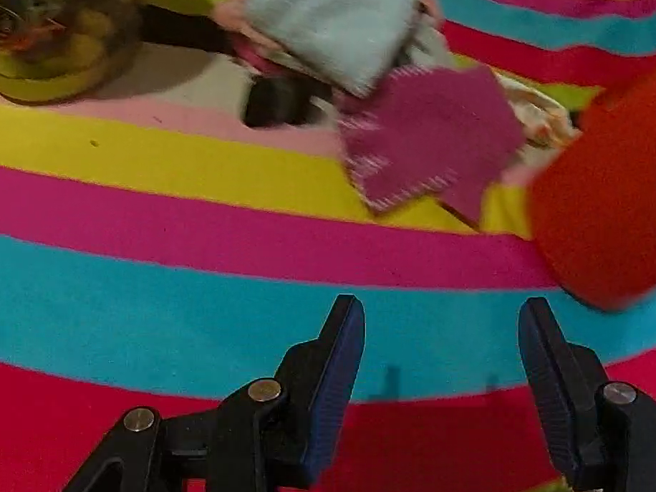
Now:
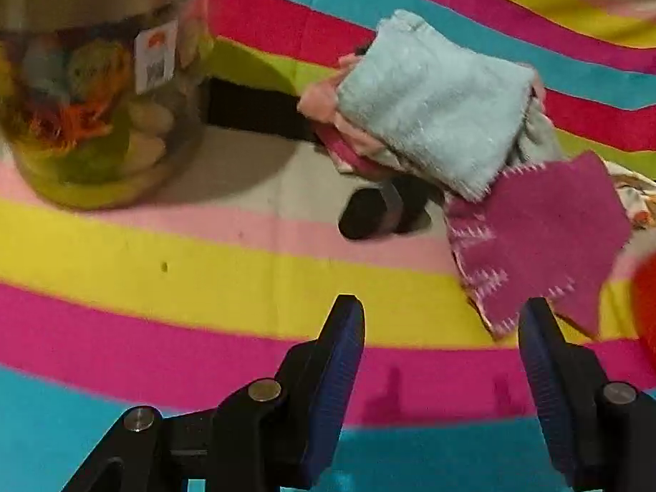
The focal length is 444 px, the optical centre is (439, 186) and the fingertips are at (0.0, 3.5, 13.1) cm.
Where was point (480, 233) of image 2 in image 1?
[365, 125]
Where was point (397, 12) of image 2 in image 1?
out of view
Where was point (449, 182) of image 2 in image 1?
[337, 79]
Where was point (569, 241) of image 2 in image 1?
[456, 139]
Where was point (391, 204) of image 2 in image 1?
[284, 97]
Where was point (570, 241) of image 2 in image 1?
[456, 139]
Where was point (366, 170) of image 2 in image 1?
[267, 71]
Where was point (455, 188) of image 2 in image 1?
[343, 85]
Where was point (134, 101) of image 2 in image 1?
[82, 6]
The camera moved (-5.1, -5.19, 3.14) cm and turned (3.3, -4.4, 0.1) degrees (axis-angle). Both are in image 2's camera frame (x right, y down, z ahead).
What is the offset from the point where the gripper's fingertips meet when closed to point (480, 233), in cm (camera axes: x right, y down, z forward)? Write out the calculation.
Same point in image 1: (365, 125)
Lens distortion: small
Corrected for the turn = (365, 125) rotated by (-3.3, 4.4, -0.1) degrees = (400, 151)
Shift in y = 151 - 233 = -82 px
Pixels from centre = 151 - 186 = -35 px
Depth = (focal length * move down - pixels from centre * move ahead) / shift = (444 * (-5.19) - (-35) * 3.14) / (-82) = (-2304.36 - (-109.9)) / (-82) = -2194.46 / (-82) = 26.8 cm
Right of the camera = (x - centre x) * depth / focal length = (480 - 439) * 26.8 / 444 = 2.5 cm
Down from the camera = (y - centre y) * depth / focal length = (233 - 186) * 26.8 / 444 = 2.8 cm
From the fingertips = (right, down, depth) - fingertips = (2.5, 2.8, 26.8) - (0.0, 3.5, 13.1) = (2.5, -0.7, 13.7) cm
Is that point where the fingertips would close? no
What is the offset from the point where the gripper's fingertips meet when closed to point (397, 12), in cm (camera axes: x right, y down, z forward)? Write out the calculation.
Same point in image 1: out of view, so can't triangulate
Depth by eye ~ 25.8 cm
Right of the camera ~ -2.6 cm
Down from the camera ~ -10.7 cm
From the fingertips = (right, down, depth) - fingertips = (-2.6, -10.7, 25.8) - (0.0, 3.5, 13.1) = (-2.6, -14.2, 12.7) cm
Is that point where the fingertips would close? no
